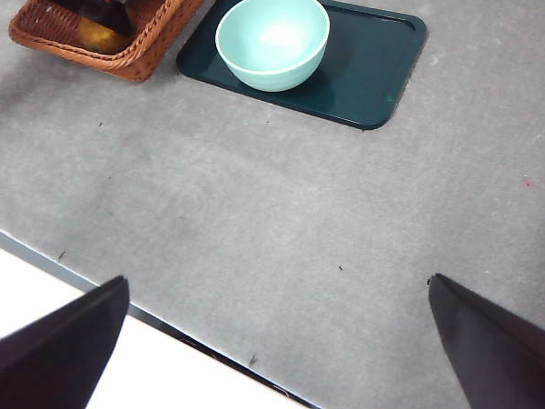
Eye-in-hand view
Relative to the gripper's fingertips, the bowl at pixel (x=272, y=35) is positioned 0.01m to the left, 0.07m up and 0.41m forward.
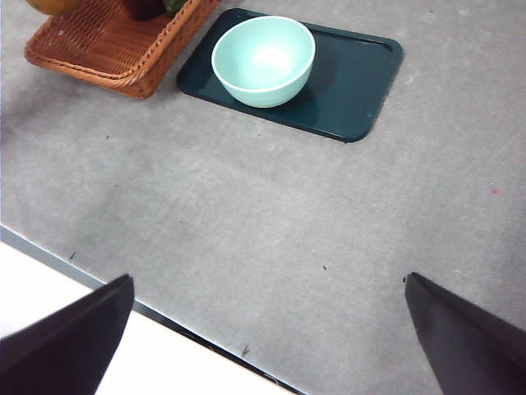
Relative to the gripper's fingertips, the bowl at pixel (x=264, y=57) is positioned 0.01m to the left, 0.07m up and 0.41m forward.
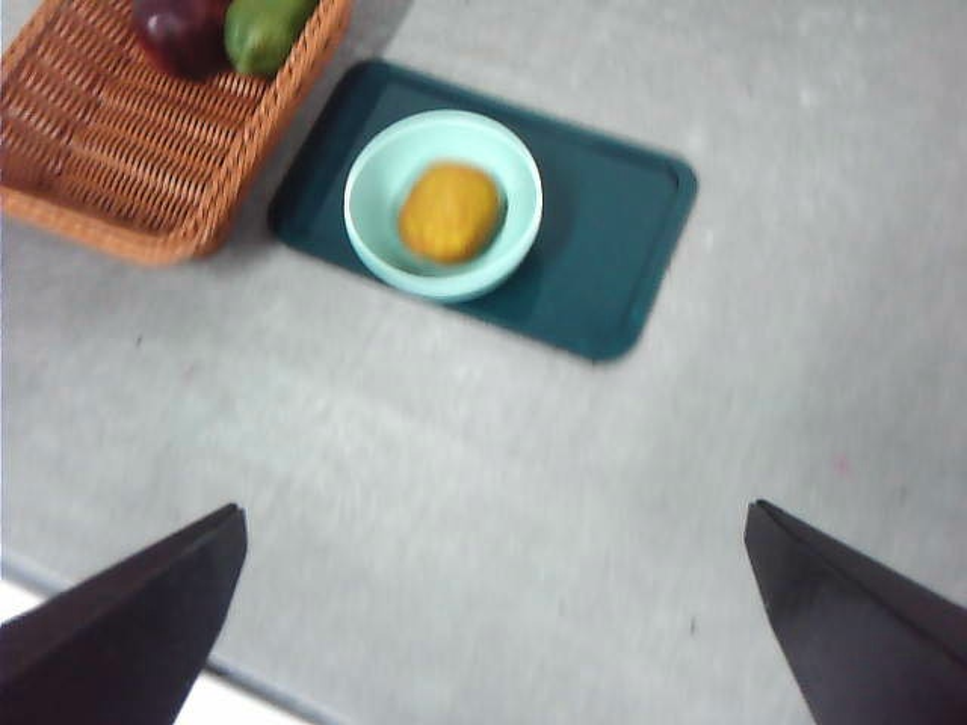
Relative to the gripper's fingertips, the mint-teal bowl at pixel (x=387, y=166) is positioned 0.07m to the left, 0.03m up and 0.34m forward.
